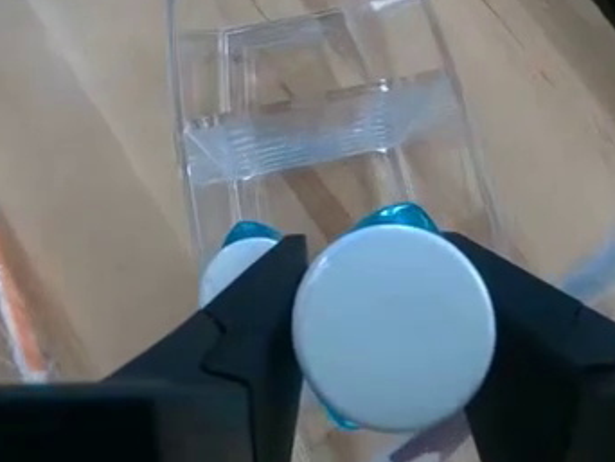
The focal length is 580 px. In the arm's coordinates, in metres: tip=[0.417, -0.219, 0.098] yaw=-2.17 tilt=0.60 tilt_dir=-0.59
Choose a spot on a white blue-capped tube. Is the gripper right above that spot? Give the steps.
White blue-capped tube: pixel (392, 317)
Spot straight below the gripper: (380, 251)
Error right in the picture ≈ -0.001 m
Error up in the picture ≈ -0.011 m
Picture right, in the arm's axes = (cos(yaw), sin(yaw)) = (cos(-2.17), sin(-2.17)) = (-0.564, -0.826)
Picture up, in the arm's axes = (-sin(yaw), cos(yaw)) = (0.826, -0.564)
Move = error right · picture right + error up · picture up = -0.001 · (-0.564, -0.826) + (-0.011) · (0.826, -0.564) = (-0.009, 0.007) m
Goal = tip + move = (0.417, -0.219) + (-0.009, 0.007) = (0.408, -0.212) m
Distance to move = √((-0.009)² + 0.007²) = 0.011 m
Lined up (within 0.02 m)? 0.011 < 0.02, so yes
